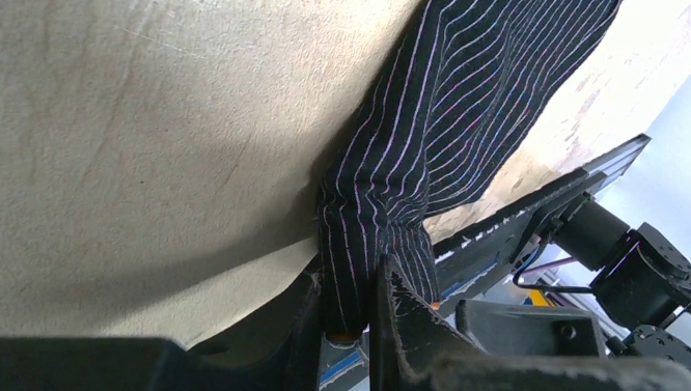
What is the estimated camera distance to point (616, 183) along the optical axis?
690mm

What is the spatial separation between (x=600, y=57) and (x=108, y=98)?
10.58 inches

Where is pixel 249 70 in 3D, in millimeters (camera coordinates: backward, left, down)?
(-97, 20, -27)

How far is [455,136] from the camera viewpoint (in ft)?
0.564

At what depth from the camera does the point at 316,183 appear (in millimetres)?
142

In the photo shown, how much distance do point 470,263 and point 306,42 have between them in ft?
0.923

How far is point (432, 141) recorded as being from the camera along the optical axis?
0.164 m

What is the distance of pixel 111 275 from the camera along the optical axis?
0.110 metres

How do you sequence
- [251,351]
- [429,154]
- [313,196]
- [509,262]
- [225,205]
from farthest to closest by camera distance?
[509,262], [429,154], [313,196], [225,205], [251,351]

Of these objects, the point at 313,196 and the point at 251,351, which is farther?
the point at 313,196

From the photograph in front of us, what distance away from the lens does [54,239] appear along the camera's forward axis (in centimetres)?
9.3

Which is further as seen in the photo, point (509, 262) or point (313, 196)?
point (509, 262)

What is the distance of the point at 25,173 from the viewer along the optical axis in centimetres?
8.1

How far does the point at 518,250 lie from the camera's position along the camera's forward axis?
0.423 m

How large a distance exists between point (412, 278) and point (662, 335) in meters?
0.271

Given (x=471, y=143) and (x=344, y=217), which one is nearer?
(x=344, y=217)

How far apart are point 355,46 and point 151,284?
0.082 meters

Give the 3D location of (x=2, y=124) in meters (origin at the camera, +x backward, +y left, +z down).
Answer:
(-0.074, 0.054, -0.011)

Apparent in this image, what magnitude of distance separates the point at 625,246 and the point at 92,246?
0.464m

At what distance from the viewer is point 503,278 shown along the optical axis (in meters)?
0.465

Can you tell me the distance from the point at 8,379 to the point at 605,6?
23.3cm

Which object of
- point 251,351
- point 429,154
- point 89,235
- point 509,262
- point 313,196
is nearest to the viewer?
point 251,351

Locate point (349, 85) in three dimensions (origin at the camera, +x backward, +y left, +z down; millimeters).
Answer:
(-122, -1, -30)
